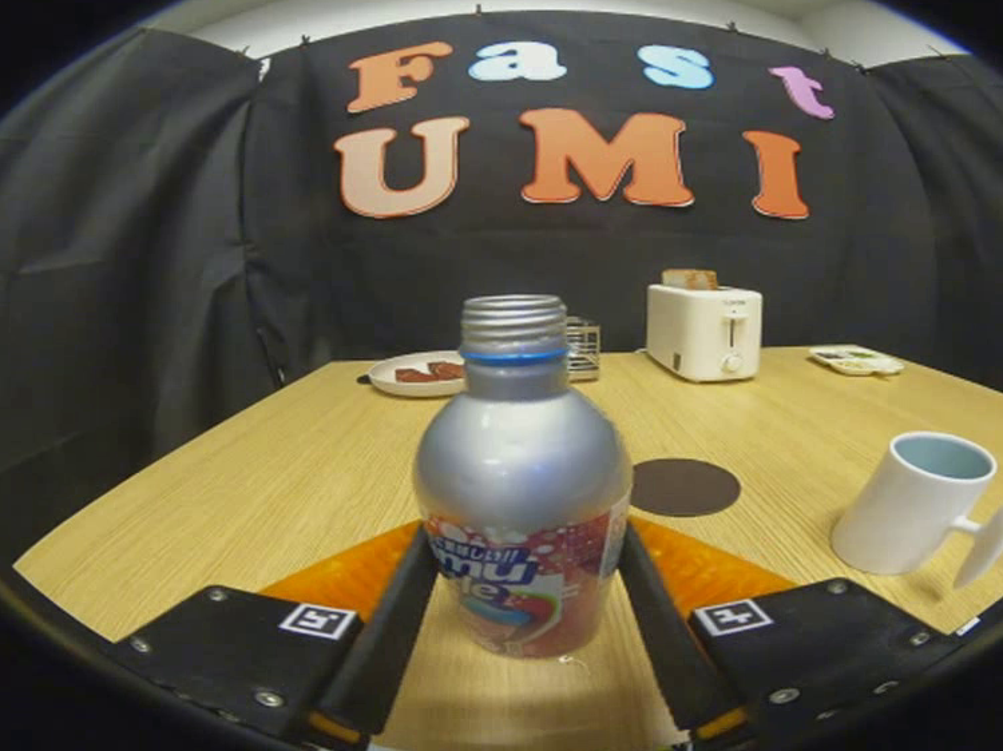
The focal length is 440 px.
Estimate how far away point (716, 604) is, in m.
0.08
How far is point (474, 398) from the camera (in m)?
0.12
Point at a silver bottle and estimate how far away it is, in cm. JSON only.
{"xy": [523, 503], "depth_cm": 10.5}
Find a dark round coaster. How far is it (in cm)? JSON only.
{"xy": [685, 487], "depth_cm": 27.0}
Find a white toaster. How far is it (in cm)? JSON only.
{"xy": [704, 332], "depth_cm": 52.1}
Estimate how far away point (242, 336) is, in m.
0.78
